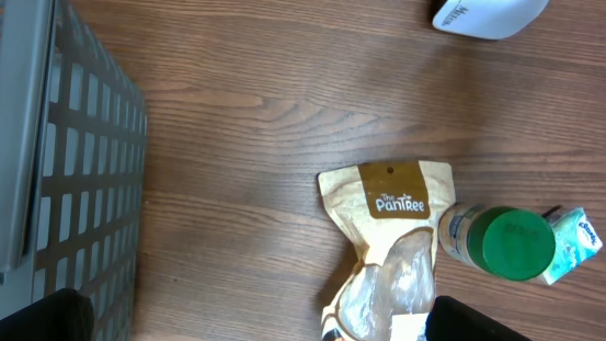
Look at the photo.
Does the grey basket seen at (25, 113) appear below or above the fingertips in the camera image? Above
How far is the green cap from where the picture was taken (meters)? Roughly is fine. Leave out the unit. 0.32
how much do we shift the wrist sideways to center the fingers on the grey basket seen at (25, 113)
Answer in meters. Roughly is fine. left: 0.08
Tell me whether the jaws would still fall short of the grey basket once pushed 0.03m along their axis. Yes
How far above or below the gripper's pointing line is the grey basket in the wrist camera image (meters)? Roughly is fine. up: 0.04
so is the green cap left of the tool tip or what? No
